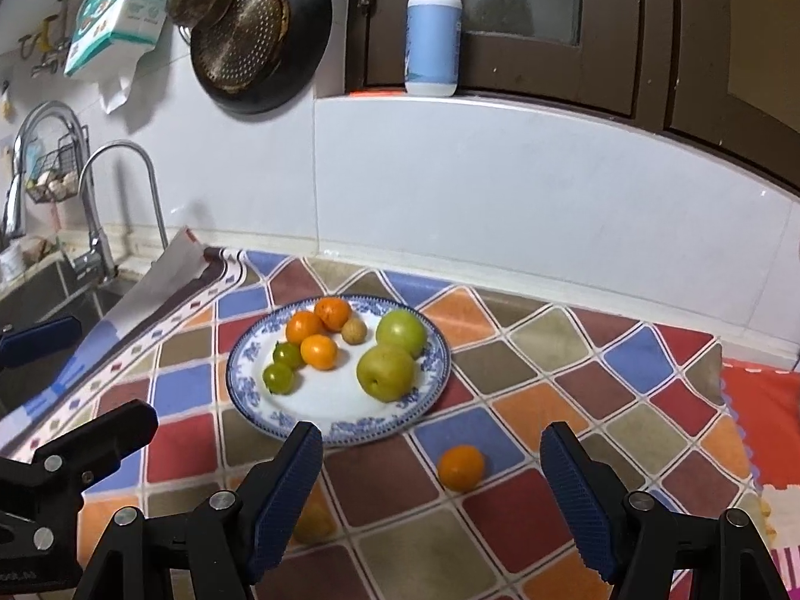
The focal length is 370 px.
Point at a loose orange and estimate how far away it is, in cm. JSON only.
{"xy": [461, 467], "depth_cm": 23.7}
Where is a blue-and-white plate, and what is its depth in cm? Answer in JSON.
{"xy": [427, 387], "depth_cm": 31.8}
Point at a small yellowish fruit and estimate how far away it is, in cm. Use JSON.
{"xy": [313, 522], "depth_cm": 19.5}
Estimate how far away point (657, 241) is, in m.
0.35
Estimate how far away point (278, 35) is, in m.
0.28
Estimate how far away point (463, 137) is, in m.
0.35
